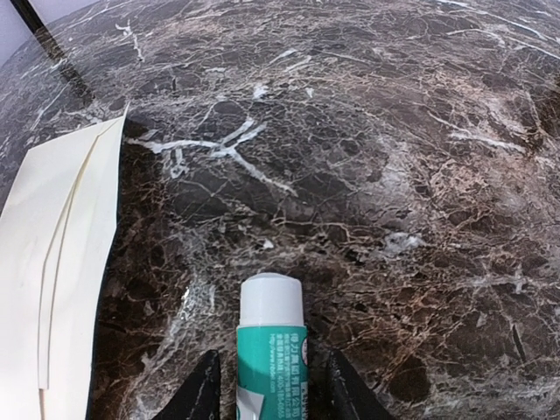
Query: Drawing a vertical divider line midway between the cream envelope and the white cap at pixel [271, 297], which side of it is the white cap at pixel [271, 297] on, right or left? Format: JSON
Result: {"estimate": "right"}
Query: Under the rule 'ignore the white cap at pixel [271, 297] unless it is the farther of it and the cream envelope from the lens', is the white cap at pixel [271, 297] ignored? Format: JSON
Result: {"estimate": "yes"}
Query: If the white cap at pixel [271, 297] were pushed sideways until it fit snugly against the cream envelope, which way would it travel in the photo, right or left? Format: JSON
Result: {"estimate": "left"}
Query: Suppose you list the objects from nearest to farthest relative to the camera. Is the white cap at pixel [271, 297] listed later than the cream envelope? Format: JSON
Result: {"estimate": "no"}
